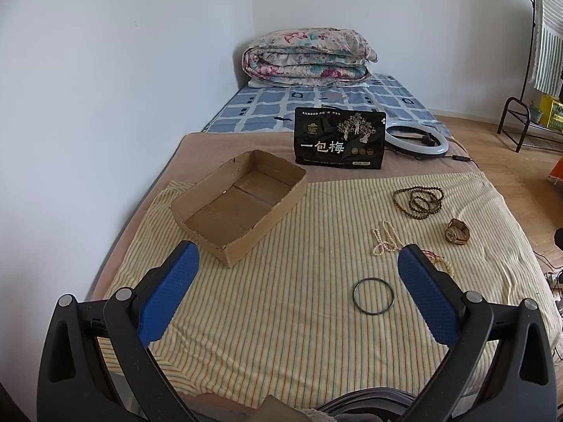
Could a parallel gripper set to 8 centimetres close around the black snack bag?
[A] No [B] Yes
A
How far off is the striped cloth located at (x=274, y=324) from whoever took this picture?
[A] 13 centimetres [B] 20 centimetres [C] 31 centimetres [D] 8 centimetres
C
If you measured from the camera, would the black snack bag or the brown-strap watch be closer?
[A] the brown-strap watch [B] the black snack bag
A
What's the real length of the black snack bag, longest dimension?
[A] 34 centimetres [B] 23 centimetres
B
